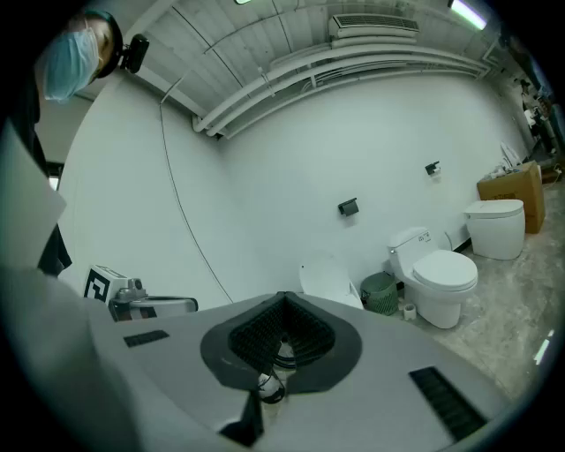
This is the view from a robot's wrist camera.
From the lens, the surface at (206, 267) is about 3.0 feet away.
Along the camera's viewing axis, the surface at (303, 204) is 4.6 feet out.
The real-world distance between the surface at (206, 267) and the surface at (216, 139) is approximately 6.3 feet.
The real-world distance between the surface at (252, 274) and the surface at (345, 131) is approximately 6.3 feet.
The surface at (188, 174) has a depth from the camera of 3.5 feet.
The segment joining the surface at (214, 158) and the surface at (188, 174) has a length of 2.0 feet.
From the lens, the surface at (216, 139) is about 5.7 feet away.
In camera coordinates, the surface at (345, 131) has a depth of 4.1 feet.
